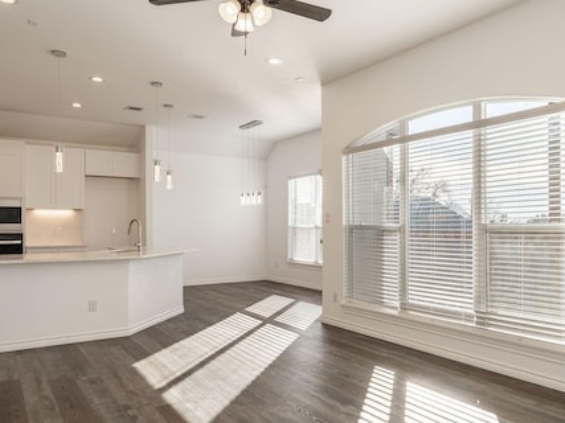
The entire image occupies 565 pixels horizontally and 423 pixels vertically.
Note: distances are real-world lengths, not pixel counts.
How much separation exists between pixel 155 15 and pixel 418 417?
3924mm

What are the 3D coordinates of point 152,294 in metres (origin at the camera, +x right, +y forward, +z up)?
(-1.69, 5.72, -1.09)

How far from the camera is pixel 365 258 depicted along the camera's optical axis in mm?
5139

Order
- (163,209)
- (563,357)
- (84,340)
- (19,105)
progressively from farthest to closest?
(163,209) → (19,105) → (84,340) → (563,357)

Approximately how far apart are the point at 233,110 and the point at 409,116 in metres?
3.38

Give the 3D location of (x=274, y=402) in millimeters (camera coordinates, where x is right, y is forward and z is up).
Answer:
(-54, 3169, -1429)

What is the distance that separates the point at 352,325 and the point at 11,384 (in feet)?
11.4

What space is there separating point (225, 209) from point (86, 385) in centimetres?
620

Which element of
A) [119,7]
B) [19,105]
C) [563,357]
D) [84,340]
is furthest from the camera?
[19,105]

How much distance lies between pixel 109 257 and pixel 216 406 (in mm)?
2645

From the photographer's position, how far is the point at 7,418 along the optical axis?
9.91ft

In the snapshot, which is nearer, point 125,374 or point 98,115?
point 125,374

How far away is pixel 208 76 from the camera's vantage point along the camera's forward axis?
5.48m

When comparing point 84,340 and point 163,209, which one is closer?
point 84,340

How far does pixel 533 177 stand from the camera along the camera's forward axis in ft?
11.4

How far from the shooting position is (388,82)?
479 cm

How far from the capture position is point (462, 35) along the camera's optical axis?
398 cm

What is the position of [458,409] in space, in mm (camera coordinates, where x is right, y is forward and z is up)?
(1268, 2965, -1423)

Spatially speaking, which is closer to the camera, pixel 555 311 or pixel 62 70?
pixel 555 311

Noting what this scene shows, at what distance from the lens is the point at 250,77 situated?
5.47m

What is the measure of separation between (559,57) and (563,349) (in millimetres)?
2298

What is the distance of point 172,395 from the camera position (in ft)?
11.0

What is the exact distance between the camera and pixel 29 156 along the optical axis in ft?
25.2
